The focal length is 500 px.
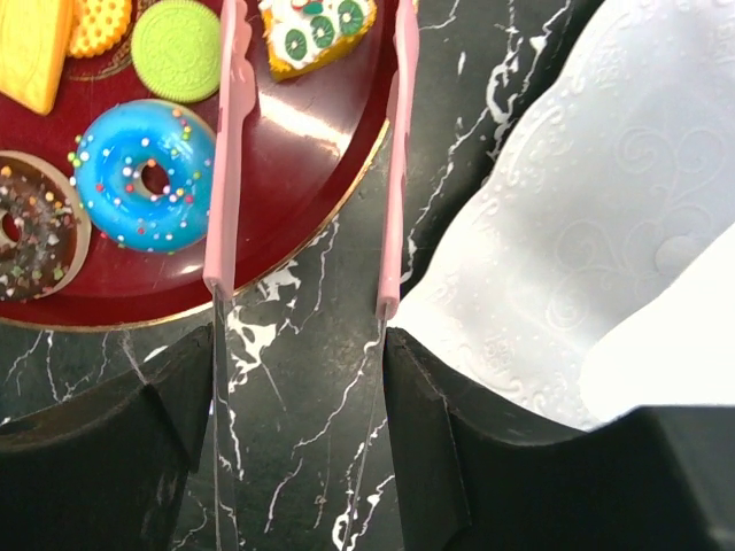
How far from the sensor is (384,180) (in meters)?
0.256

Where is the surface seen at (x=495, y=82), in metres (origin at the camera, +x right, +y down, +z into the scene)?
(0.063, -0.096, 0.253)

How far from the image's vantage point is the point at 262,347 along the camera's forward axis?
10.45 inches

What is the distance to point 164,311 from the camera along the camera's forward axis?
236 mm

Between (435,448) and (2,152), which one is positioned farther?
(2,152)

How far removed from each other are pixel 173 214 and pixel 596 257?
0.218m

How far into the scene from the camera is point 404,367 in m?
0.110

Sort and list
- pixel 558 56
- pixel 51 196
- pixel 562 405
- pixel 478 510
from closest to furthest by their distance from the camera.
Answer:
pixel 478 510 → pixel 51 196 → pixel 558 56 → pixel 562 405

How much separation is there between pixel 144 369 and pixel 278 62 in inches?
5.95

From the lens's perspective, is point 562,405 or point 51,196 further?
point 562,405

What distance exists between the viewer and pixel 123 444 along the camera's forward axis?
74 mm

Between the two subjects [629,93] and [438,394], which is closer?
[438,394]

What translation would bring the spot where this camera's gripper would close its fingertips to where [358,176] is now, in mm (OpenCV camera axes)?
(17, -64, 81)

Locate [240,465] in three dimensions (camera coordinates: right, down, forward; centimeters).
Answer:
(-7.3, 10.9, 27.9)

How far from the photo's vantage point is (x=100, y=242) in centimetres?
23.7

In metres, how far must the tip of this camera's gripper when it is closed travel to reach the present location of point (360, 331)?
0.126

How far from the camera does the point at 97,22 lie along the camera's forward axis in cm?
20.1

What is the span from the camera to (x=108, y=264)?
0.239 metres

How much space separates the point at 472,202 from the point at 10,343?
247 mm

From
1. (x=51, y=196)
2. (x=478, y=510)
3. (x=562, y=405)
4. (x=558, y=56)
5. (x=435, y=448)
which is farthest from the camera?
(x=562, y=405)

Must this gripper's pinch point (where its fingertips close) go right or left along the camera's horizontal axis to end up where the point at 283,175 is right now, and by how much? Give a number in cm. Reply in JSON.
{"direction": "left", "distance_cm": 2.0}

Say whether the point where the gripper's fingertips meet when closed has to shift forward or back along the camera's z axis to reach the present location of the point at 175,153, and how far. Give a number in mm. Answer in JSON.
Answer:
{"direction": "forward", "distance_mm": 56}

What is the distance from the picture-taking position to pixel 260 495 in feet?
0.936

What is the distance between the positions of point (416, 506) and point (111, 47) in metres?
0.230

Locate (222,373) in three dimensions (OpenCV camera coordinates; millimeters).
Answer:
(-79, 53, 263)

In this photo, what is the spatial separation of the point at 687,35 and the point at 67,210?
0.304m

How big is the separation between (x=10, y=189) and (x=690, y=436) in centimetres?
24.1
